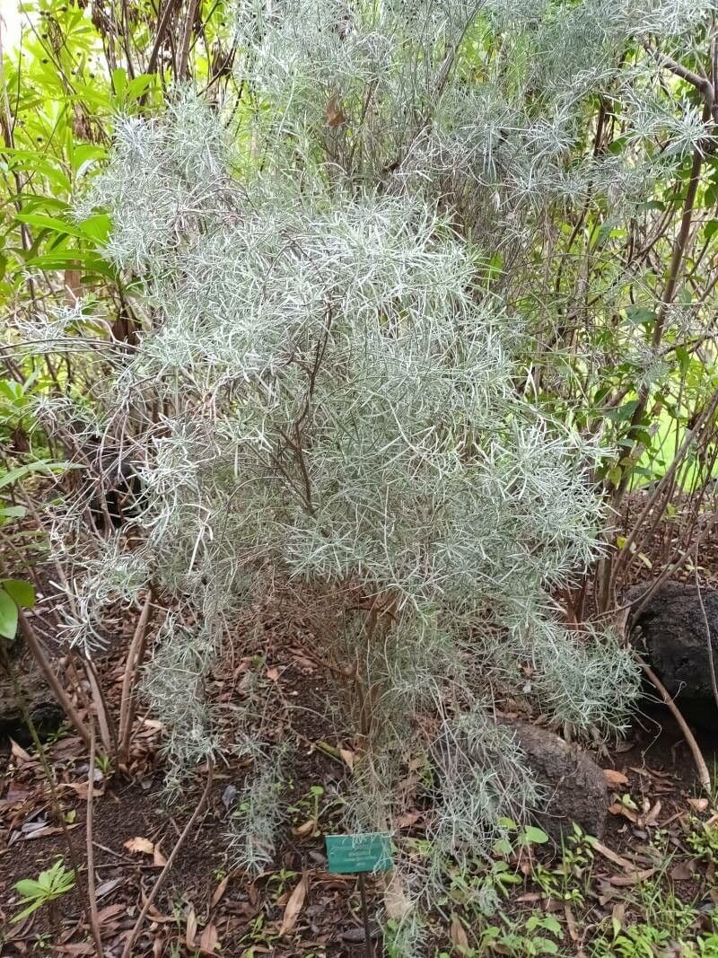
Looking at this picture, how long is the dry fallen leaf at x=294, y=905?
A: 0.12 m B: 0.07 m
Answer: A
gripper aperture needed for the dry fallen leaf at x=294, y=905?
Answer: 0.03 m
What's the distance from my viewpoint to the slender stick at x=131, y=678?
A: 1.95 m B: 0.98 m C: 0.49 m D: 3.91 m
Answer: A
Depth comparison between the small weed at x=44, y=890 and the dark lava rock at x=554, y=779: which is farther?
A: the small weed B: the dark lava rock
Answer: B
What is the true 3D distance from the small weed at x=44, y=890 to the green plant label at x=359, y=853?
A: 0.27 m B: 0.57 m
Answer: B
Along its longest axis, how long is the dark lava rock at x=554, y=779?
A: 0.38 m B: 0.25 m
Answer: A
